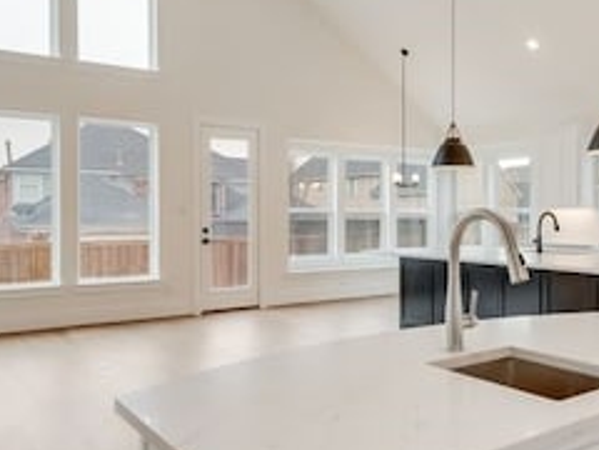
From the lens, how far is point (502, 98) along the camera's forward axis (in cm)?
753

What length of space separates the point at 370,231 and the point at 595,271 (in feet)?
16.6

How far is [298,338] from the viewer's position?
5918 millimetres

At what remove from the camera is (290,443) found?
98cm

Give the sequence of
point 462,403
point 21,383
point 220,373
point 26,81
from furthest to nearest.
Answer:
point 26,81 → point 21,383 → point 220,373 → point 462,403

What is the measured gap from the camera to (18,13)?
6.69 metres

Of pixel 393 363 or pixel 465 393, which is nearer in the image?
pixel 465 393

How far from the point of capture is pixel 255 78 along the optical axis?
7.69 metres

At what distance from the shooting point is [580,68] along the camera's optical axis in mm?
6275

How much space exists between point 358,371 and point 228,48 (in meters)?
6.61

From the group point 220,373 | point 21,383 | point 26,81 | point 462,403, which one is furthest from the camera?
point 26,81

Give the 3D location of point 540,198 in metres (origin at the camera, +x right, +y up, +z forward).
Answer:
(3.00, 0.32, 7.51)

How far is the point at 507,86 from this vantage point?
7.24m

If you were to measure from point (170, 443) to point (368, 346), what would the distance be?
2.28ft

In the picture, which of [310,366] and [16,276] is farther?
[16,276]

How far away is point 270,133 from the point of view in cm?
778

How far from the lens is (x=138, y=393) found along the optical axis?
131 centimetres

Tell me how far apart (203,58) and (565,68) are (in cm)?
393

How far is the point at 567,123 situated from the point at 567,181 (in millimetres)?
672

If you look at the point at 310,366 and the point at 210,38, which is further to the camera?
the point at 210,38

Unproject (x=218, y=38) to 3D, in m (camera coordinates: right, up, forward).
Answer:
(-0.81, 2.07, 7.47)

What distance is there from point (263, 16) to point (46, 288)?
3749 mm

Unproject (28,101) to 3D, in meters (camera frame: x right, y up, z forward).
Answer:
(-2.42, 1.16, 6.62)
